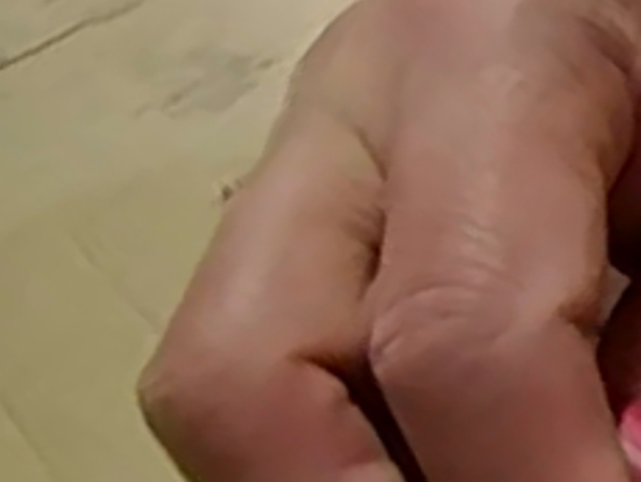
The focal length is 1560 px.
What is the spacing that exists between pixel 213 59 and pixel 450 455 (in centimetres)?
23.3

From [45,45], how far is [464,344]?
254 mm

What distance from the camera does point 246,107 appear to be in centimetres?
35.5

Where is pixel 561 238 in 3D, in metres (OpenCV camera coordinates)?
(0.025, 0.000, 0.159)

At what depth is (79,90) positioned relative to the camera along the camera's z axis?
365mm

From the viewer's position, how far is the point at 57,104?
0.359 metres

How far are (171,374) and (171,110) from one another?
0.193 metres

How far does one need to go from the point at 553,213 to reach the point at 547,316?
0.011 meters

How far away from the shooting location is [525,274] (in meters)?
0.156

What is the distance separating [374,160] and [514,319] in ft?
0.114

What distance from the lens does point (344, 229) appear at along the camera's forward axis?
0.178 meters

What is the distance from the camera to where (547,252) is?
0.518 feet

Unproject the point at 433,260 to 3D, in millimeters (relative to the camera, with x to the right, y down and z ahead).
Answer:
(12, 2, 161)

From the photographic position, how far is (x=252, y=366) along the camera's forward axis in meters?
0.166

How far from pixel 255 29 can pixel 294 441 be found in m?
0.236

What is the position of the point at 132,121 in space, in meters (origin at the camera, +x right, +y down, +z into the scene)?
(-0.042, -0.027, 0.348)

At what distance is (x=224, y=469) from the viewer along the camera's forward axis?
16.5 cm

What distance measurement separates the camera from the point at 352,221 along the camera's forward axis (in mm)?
179
